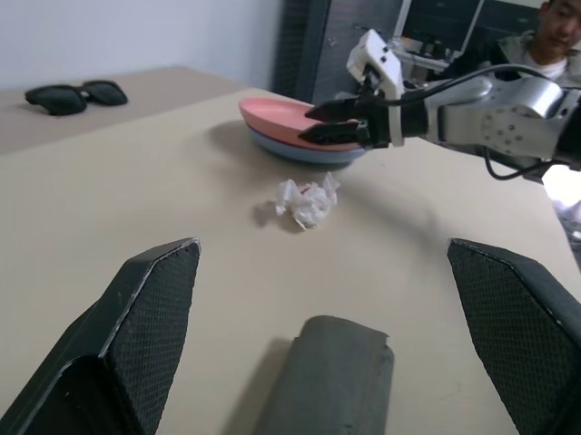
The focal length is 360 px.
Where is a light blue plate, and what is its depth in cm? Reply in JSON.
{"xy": [295, 153], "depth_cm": 45.9}
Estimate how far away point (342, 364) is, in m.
0.19
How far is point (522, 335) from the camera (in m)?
0.07
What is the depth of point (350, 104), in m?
0.40
